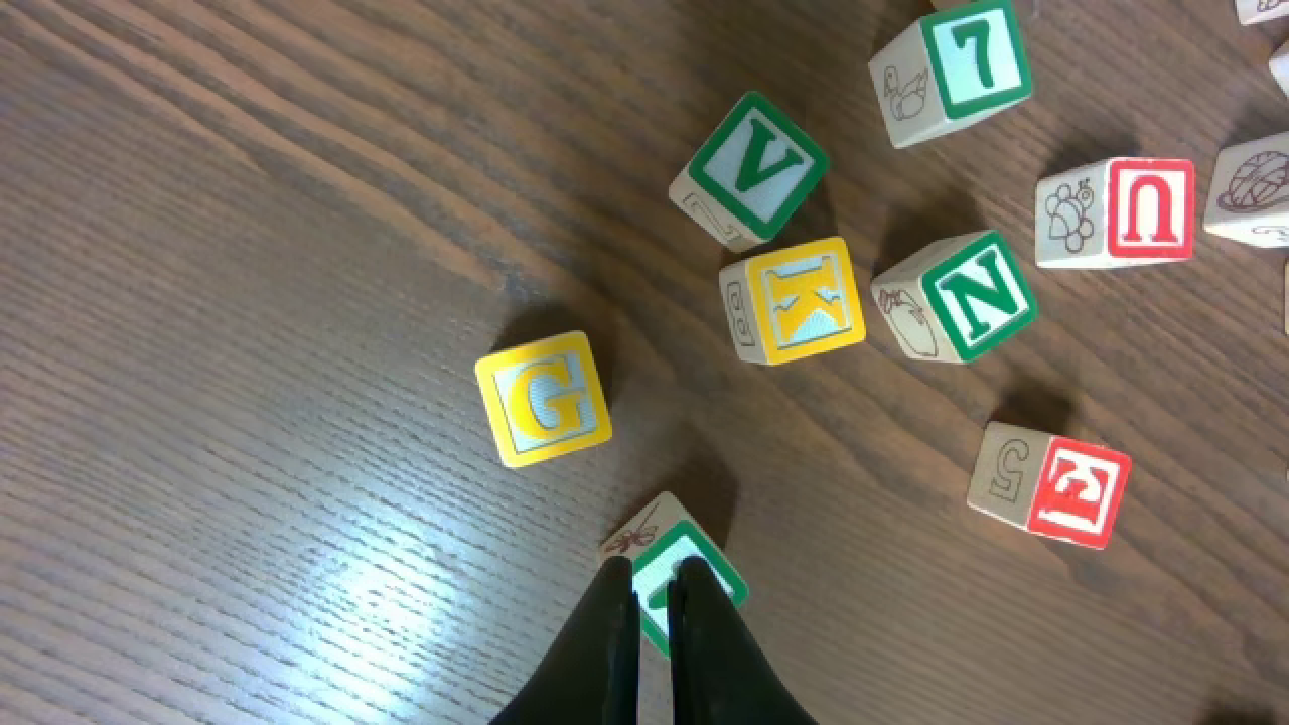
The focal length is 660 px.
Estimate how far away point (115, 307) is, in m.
0.182
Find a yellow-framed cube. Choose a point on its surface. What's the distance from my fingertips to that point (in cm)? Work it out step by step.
Where the fingertips would meet: pixel (642, 595), depth ≈ 9.5 cm
Yellow-framed cube: pixel (538, 379), depth ≈ 17.0 cm
Forward = object depth - fingertip depth = 17.0 - 9.5 = 7.5 cm
Right of the fingertips ≈ -2.8 cm
Down from the fingertips ≈ -3.0 cm
Straight-line distance = sqrt(forward^2 + right^2 + down^2) = sqrt(7.5^2 + (-2.8)^2 + (-3.0)^2) = 8.5 cm
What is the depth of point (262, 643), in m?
0.193
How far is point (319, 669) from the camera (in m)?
0.195
